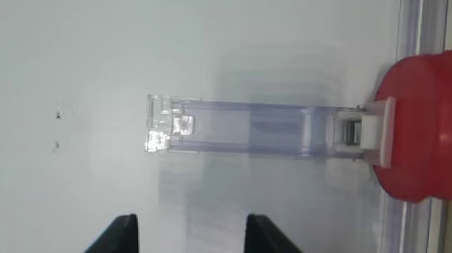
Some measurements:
<question>Estimate how far from the lens the tomato slice seen at (419, 134) is. Answer in cm.</question>
<answer>20.5 centimeters</answer>
<question>Would you say the tomato slice seen at (419, 134) is left or right of the gripper?</question>
<answer>Right</answer>
